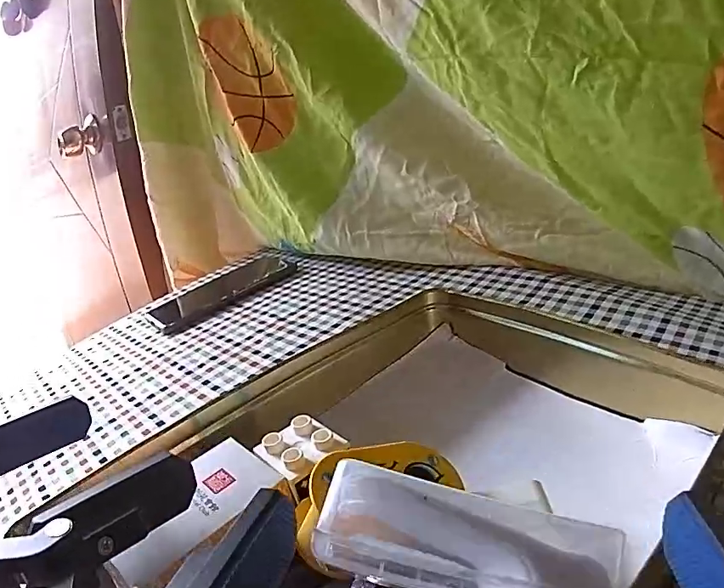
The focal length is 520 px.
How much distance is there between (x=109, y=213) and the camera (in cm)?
78.7

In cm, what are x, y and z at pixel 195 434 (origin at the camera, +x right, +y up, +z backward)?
(-8.3, -6.5, -24.0)

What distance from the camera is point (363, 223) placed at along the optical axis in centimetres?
50.9

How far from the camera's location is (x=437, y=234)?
474mm

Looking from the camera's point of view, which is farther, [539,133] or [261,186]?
[261,186]

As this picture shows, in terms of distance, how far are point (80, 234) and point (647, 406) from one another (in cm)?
99.5

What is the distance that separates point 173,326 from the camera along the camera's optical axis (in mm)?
474

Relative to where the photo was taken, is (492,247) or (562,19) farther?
(492,247)

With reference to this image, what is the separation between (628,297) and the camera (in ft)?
1.201

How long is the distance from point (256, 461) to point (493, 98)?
1.023 ft

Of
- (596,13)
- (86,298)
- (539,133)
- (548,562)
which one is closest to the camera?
(548,562)

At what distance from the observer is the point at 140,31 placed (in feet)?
1.918

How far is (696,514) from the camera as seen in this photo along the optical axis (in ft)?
0.255

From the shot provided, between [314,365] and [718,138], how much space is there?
0.285 meters

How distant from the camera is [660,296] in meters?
0.365

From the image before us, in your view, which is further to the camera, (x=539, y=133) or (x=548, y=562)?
(x=539, y=133)

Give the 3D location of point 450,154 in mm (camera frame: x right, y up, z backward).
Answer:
(72, 120, -431)

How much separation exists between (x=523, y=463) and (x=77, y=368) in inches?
16.15

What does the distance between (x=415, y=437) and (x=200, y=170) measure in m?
0.533

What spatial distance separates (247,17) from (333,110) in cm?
15.2

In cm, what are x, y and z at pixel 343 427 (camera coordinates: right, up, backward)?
(-1.1, -7.1, -27.5)

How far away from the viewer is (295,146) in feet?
1.713

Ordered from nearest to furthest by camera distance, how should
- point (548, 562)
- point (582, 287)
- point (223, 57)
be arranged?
point (548, 562)
point (582, 287)
point (223, 57)
